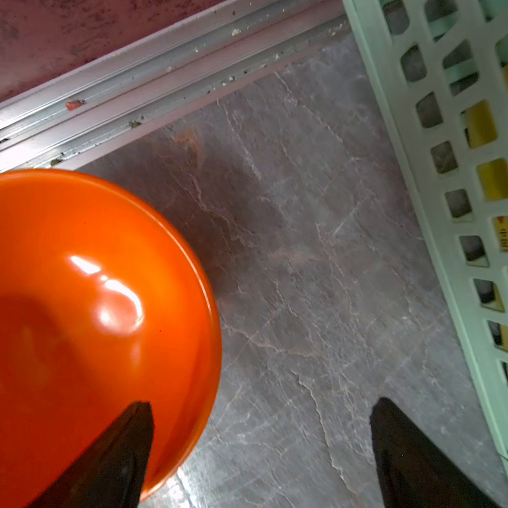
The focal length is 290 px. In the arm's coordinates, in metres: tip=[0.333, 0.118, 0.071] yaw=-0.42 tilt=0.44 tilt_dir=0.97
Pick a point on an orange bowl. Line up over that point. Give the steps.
Orange bowl: pixel (39, 314)
Spot straight below the gripper: (251, 347)
Error right in the picture ≈ -0.101 m
Error up in the picture ≈ 0.022 m
Picture right, in the arm's axes = (cos(yaw), sin(yaw)) = (cos(-0.42), sin(-0.42)) = (0.913, -0.408)
Picture up, in the arm's axes = (-sin(yaw), cos(yaw)) = (0.408, 0.913)
Move = error right × picture right + error up × picture up = -0.101 × (0.913, -0.408) + 0.022 × (0.408, 0.913) = (-0.083, 0.061) m
Target = tip + move = (0.333, 0.118) + (-0.083, 0.061) = (0.250, 0.179) m
Length of the move = √((-0.083)² + 0.061²) = 0.103 m
Already lined up (within 0.02 m)? 0.103 ≥ 0.02, so no
